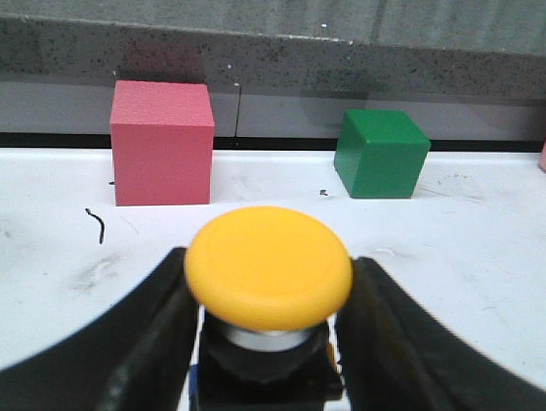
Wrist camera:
Operator: Is point (119,192) less than 60 cm from the camera?
Robot: Yes
Operator: Is point (199,15) less than 18 cm from the camera?
Robot: No
Operator: Is point (328,146) less than 19 cm from the camera?
Robot: No
Operator: Is point (47,180) less than 10 cm from the camera?
Robot: No
Operator: Is point (410,391) less than 5.5 cm from the camera?
Robot: No
Operator: Is point (465,158) less than 18 cm from the camera?
Robot: No
Operator: How far would I have to move to get from point (465,158) to point (500,47) in a straight line?
Robot: 9.5 cm
